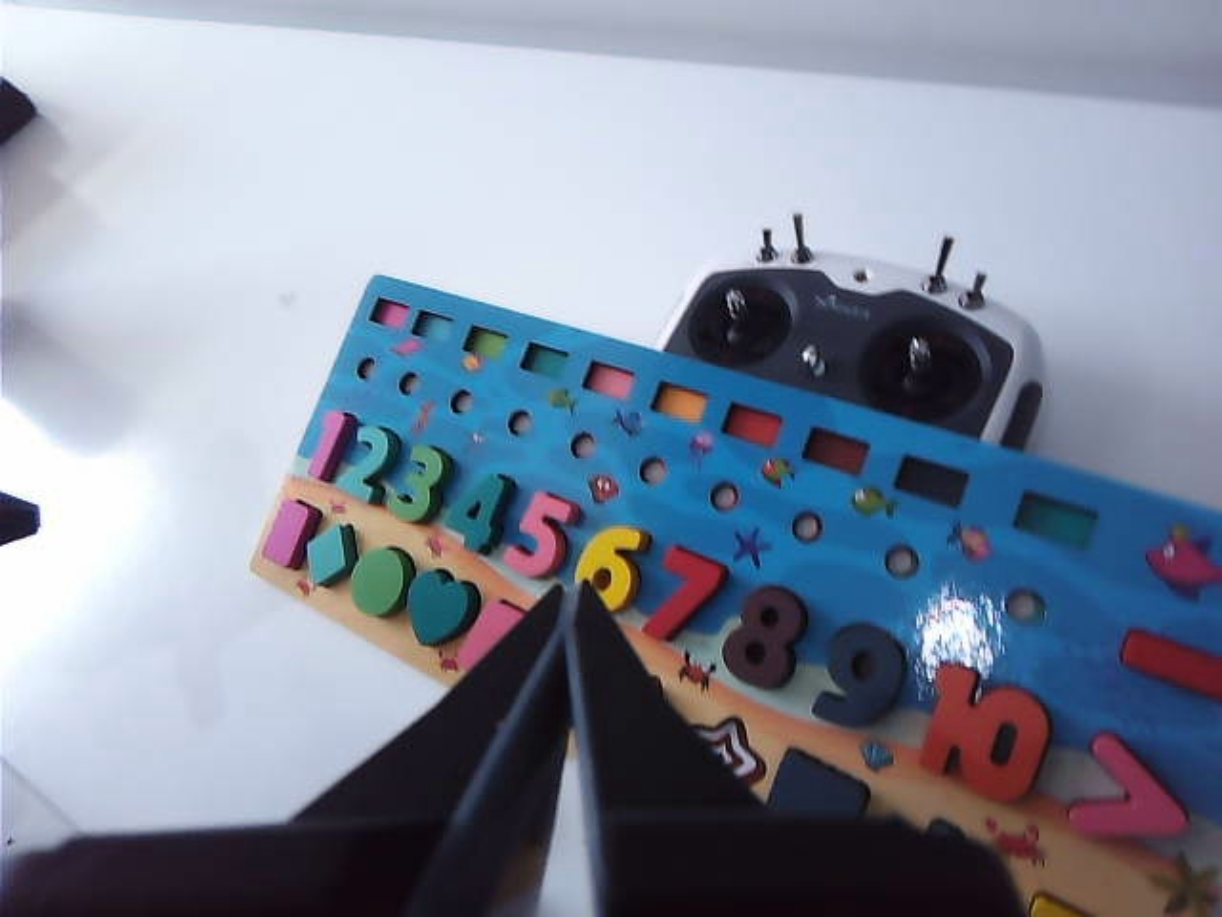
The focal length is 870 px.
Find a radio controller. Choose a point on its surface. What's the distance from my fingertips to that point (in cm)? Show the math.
Where the fingertips would meet: pixel (570, 610), depth ≈ 13.7 cm
Radio controller: pixel (852, 346), depth ≈ 39.0 cm
Forward = object depth − fingertip depth = 39.0 − 13.7 = 25.3 cm
Right of the fingertips ≈ 11.1 cm
Down from the fingertips ≈ -7.4 cm
Total distance = √(forward² + right² + down²) = √(25.3² + 11.1² + (-7.4)²) = 28.6 cm
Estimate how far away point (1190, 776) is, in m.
0.28
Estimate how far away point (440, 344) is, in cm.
46.2
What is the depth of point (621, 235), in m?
0.56
